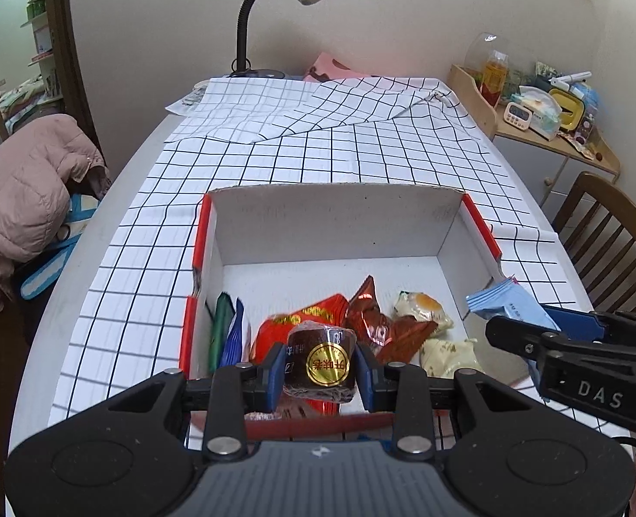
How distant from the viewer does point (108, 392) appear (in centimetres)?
25.7

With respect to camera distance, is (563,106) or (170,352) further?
(563,106)

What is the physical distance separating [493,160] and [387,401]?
0.678 meters

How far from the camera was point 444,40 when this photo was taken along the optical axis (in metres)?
0.780

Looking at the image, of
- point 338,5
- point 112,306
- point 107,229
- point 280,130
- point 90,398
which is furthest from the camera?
point 338,5

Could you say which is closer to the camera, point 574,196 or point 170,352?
point 170,352

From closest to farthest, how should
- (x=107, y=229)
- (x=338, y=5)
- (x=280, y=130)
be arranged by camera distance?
1. (x=107, y=229)
2. (x=280, y=130)
3. (x=338, y=5)

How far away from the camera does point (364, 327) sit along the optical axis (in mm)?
270

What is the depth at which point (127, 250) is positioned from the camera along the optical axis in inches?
14.91

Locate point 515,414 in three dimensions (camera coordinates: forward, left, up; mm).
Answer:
(61, -48, -37)

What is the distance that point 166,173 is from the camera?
490 millimetres

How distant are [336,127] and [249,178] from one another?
0.797ft

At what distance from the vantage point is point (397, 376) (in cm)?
9.7

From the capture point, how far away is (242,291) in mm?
353

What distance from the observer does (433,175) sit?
0.538 m

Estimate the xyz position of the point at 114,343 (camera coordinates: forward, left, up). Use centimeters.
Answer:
(29.4, 22.1, -8.9)

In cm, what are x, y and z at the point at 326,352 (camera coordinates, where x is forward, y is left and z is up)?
(13.4, -0.3, -4.0)

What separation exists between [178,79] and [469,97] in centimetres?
89.0

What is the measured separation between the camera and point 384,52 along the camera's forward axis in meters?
0.835

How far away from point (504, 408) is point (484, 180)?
1.897ft

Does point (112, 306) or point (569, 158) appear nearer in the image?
point (112, 306)

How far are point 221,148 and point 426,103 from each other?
0.493 m

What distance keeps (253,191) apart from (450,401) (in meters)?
0.265
